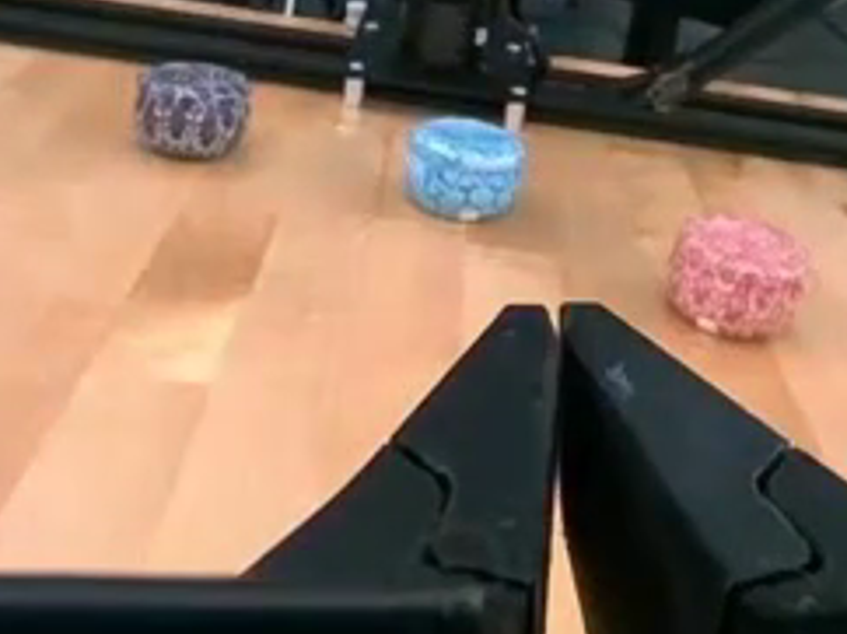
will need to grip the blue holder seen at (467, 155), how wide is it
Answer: 6.1 centimetres
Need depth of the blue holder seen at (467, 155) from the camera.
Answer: 59.4 centimetres
